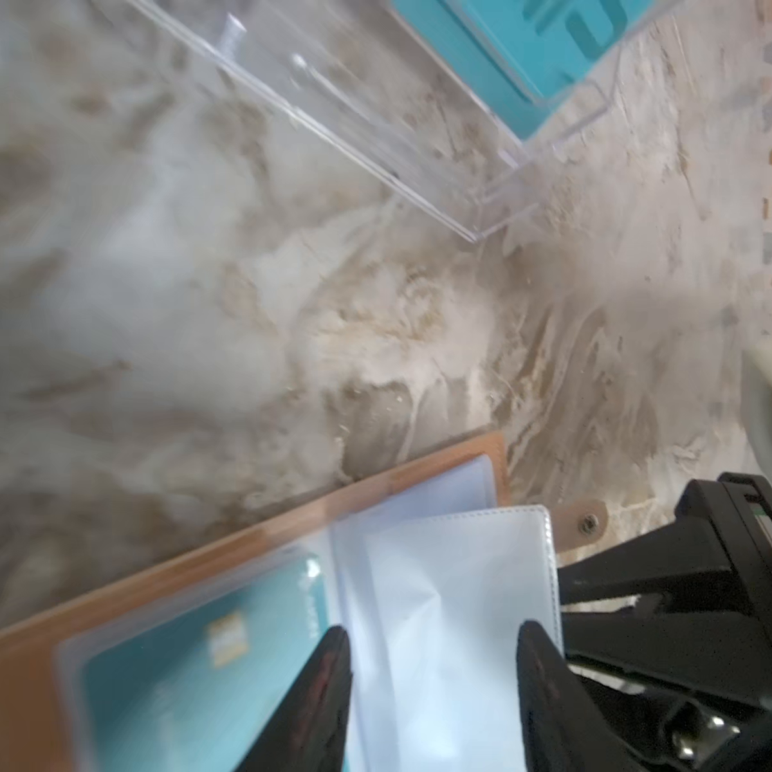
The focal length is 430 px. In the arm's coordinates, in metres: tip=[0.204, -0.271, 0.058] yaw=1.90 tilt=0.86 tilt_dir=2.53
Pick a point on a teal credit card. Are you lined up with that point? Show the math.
Teal credit card: pixel (177, 693)
Where the gripper would land, going straight down: (328, 595)
Offset right in the picture ≈ -0.037 m
Offset up in the picture ≈ -0.010 m
Picture right, in the arm's axes = (cos(yaw), sin(yaw)) = (cos(1.90), sin(1.90)) = (-0.323, 0.946)
Picture up, in the arm's axes = (-sin(yaw), cos(yaw)) = (-0.946, -0.323)
Move = offset right × picture right + offset up × picture up = -0.037 × (-0.323, 0.946) + (-0.010) × (-0.946, -0.323) = (0.021, -0.032) m
Target = tip + move = (0.204, -0.271) + (0.021, -0.032) = (0.225, -0.303) m
Distance to move = √(0.021² + (-0.032)²) = 0.038 m
Lined up (within 0.02 m)? 0.038 ≥ 0.02, so no
